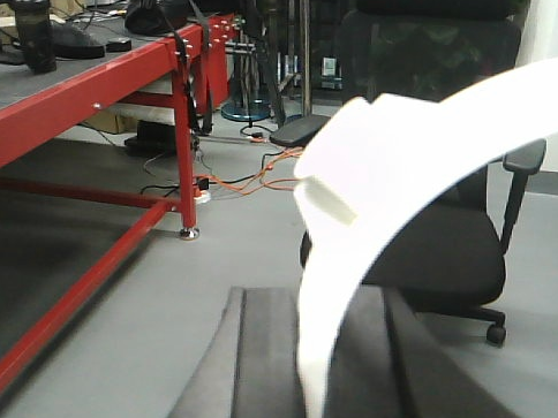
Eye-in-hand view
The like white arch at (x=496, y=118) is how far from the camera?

roughly 84 mm

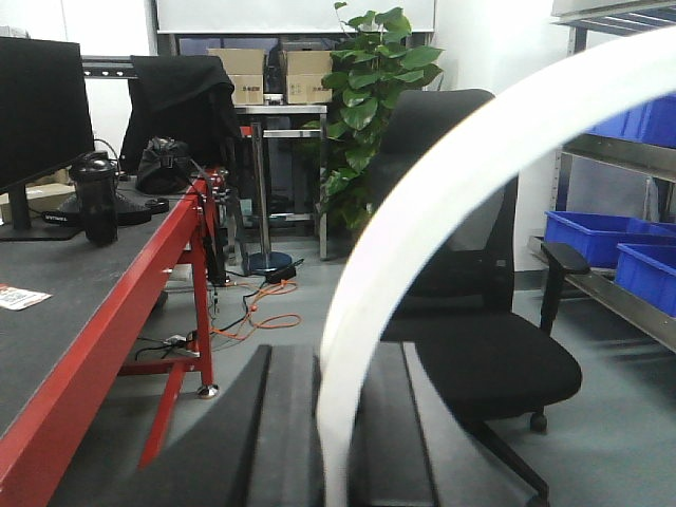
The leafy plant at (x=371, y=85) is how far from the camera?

roughly 2697 mm

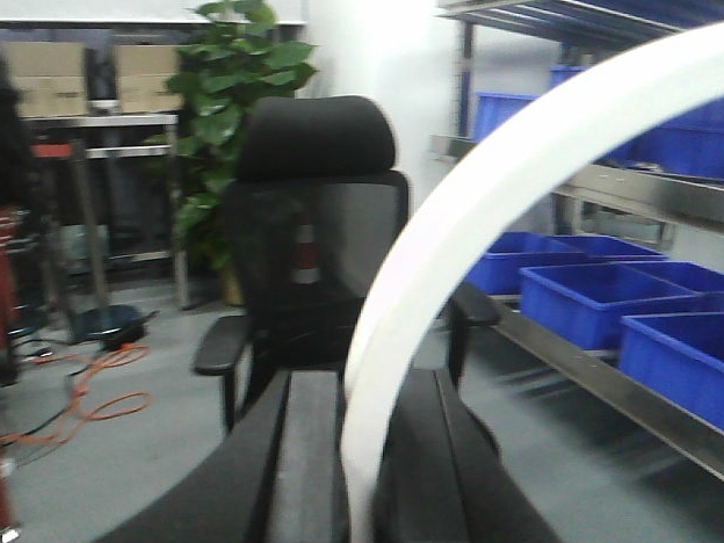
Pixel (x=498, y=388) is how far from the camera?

roughly 2154 mm

